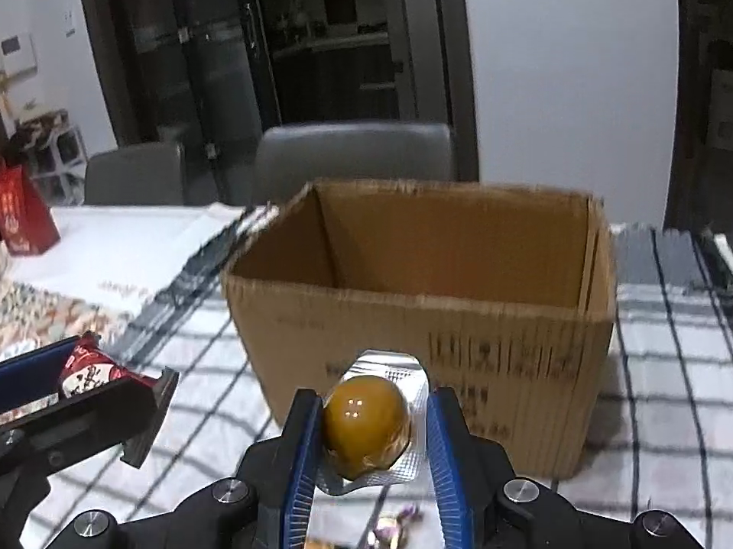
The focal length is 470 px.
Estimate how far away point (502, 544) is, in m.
0.07
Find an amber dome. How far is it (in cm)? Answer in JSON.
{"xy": [368, 424], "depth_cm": 11.5}
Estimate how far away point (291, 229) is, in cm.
36.5
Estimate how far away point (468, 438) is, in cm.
9.7
